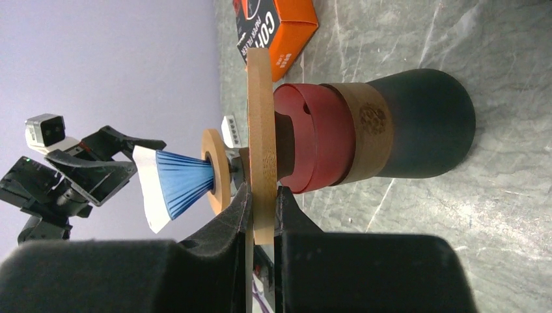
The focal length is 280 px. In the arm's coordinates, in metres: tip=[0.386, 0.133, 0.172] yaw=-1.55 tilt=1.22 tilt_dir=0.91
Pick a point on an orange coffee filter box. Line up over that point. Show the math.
Orange coffee filter box: at (276, 23)
Where the gripper would land: (363, 175)
Gap right in the picture ~ -0.214 m
Gap up in the picture ~ 0.129 m
Picture right, in the arm's axes = (cos(yaw), sin(yaw)) = (cos(-1.55), sin(-1.55)) = (0.021, -1.000)
Picture up, in the arm's axes = (-sin(yaw), cos(yaw)) = (1.000, 0.021)
Move = gap right * picture right + gap up * picture up = -0.214 * (0.021, -1.000) + 0.129 * (1.000, 0.021) = (0.125, 0.217) m
Goal = tip + move = (0.386, 0.133) + (0.125, 0.217) = (0.511, 0.350) m
Distance to move = sqrt(0.125**2 + 0.217**2) = 0.250 m
Already lined up (within 0.02 m)? 0.250 >= 0.02, so no
